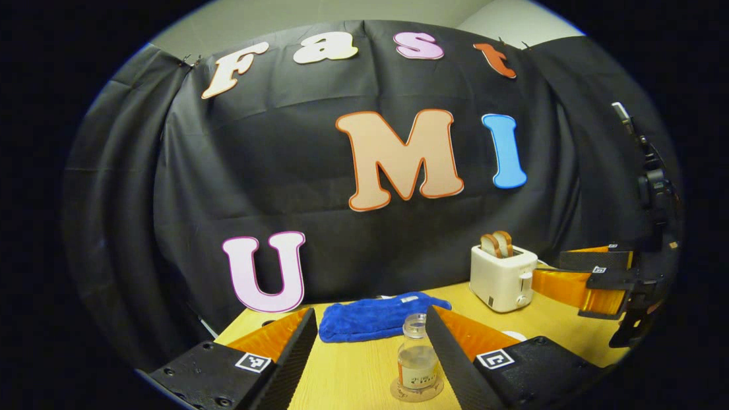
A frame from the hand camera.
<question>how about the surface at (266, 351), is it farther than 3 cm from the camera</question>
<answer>yes</answer>
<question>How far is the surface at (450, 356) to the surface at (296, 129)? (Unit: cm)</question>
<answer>That's roughly 65.7 cm.</answer>
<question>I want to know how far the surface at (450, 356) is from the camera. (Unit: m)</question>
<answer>Depth: 0.072 m.</answer>
